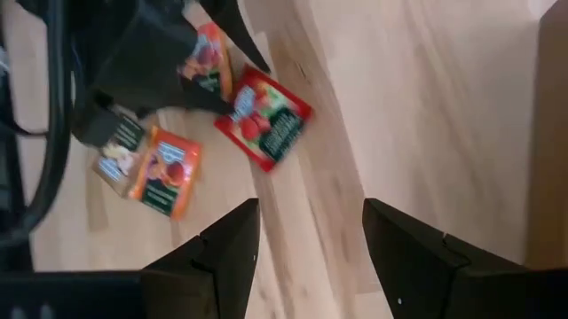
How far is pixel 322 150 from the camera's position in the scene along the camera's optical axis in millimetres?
230

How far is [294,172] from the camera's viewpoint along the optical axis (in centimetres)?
23.8

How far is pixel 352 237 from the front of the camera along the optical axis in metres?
0.22

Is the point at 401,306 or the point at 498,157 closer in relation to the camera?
the point at 401,306

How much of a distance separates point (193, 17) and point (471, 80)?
24.9 centimetres

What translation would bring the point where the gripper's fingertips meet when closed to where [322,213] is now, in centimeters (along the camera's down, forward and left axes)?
(2.5, 11.9, -1.6)

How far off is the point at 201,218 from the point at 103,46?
0.18 metres

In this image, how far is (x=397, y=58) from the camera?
213mm

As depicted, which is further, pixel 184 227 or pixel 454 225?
pixel 184 227

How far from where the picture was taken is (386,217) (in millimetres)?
87

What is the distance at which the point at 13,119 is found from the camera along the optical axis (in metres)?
0.37

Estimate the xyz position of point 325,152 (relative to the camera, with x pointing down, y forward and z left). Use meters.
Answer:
(-0.005, 0.229, -0.029)

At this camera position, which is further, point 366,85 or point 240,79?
point 240,79

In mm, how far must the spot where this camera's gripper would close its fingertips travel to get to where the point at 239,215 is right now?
33

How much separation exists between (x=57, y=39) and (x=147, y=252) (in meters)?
0.22

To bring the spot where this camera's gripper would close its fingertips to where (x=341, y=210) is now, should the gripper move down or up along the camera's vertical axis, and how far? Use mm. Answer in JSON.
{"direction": "down", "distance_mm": 21}

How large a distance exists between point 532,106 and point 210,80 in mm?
245

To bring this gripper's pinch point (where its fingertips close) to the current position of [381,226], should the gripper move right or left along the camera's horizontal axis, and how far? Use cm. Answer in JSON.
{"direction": "right", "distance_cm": 1.8}

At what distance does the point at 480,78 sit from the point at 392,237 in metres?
0.17

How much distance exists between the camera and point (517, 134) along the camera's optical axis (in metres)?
0.19

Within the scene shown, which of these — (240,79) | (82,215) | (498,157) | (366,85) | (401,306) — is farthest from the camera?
(82,215)

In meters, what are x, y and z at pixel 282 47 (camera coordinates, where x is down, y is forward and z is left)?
(-0.096, 0.245, 0.005)

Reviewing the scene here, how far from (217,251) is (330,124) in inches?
6.97

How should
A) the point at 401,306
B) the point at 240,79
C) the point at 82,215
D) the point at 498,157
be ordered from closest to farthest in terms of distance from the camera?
the point at 401,306 < the point at 498,157 < the point at 240,79 < the point at 82,215

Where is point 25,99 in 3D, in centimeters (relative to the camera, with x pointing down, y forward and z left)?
(-7.7, 36.5, 33.8)

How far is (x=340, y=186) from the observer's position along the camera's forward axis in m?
0.22

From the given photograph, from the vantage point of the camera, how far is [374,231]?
0.09 metres
